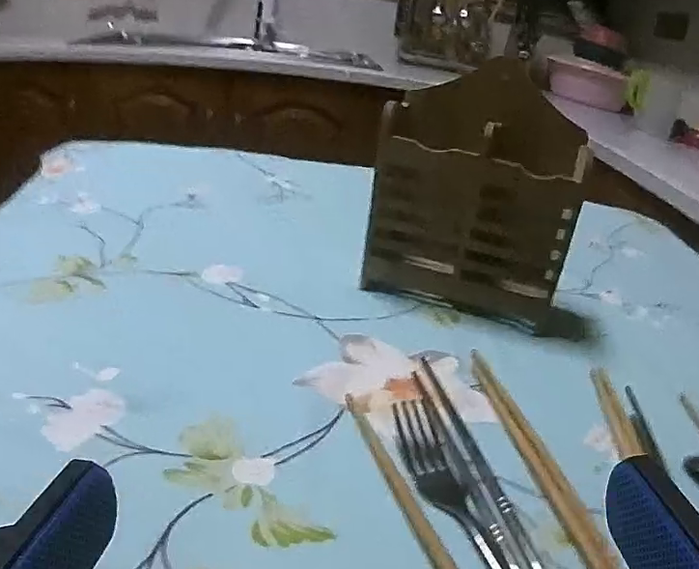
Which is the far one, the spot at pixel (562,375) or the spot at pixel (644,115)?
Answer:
I'd go with the spot at pixel (644,115).
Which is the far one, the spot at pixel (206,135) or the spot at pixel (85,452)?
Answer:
I'd go with the spot at pixel (206,135).
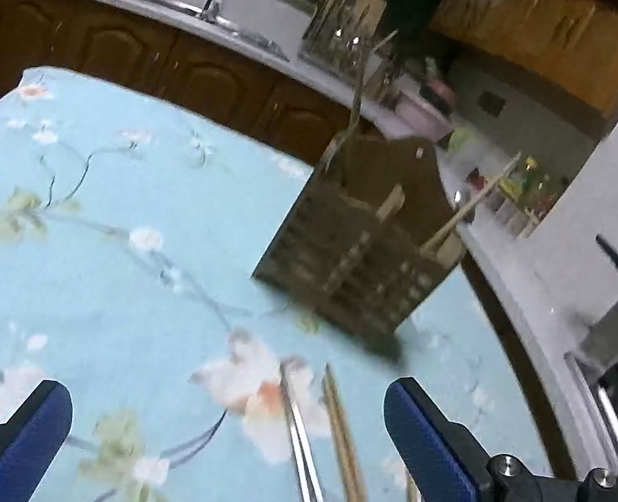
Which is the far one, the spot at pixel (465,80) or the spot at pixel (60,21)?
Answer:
I'd go with the spot at pixel (465,80).
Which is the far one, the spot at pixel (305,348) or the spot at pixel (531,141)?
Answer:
I'd go with the spot at pixel (531,141).
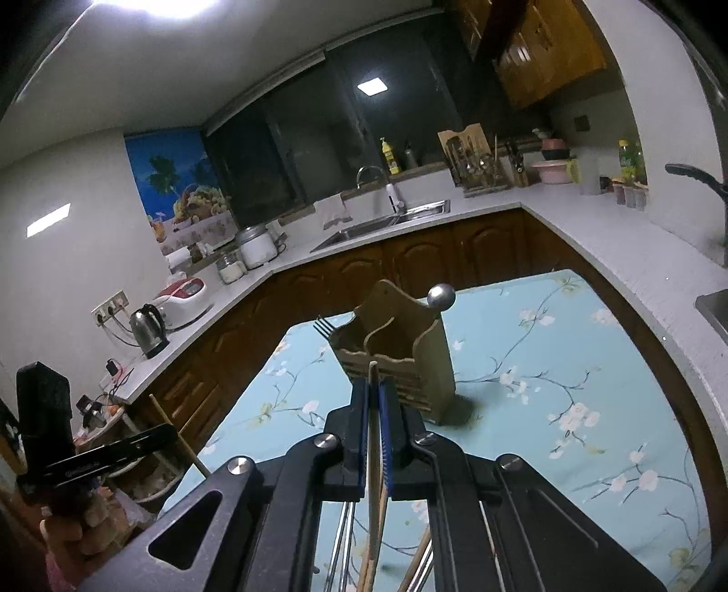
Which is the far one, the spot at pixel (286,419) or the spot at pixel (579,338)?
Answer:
I'd go with the spot at pixel (286,419).
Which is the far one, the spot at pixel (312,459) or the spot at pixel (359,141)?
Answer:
I'd go with the spot at pixel (359,141).
